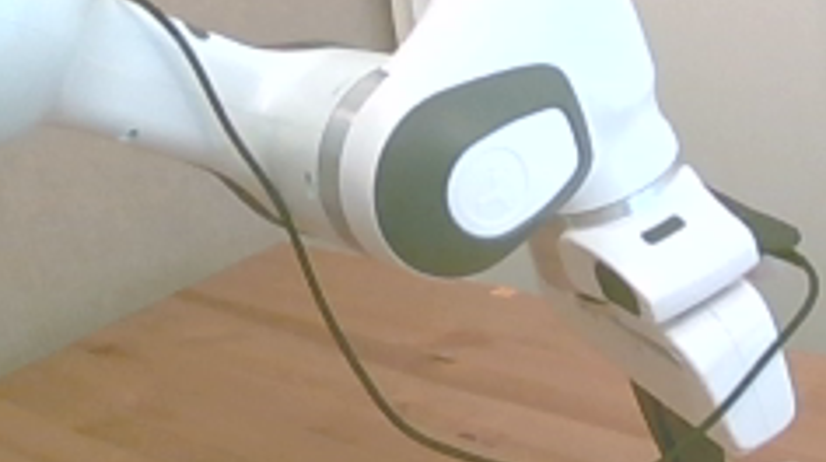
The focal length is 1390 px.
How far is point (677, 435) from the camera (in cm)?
73.0
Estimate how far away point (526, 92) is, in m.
0.59
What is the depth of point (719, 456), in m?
0.74
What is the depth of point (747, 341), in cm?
62.9
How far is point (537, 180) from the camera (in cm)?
59.7
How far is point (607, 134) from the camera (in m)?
0.64
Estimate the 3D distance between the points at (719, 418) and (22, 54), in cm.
34.9
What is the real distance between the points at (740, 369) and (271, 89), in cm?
25.3
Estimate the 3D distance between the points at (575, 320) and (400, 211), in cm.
22.8
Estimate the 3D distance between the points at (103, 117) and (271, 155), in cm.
8.1
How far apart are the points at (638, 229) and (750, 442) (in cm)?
10.9
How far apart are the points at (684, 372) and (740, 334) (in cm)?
4.3
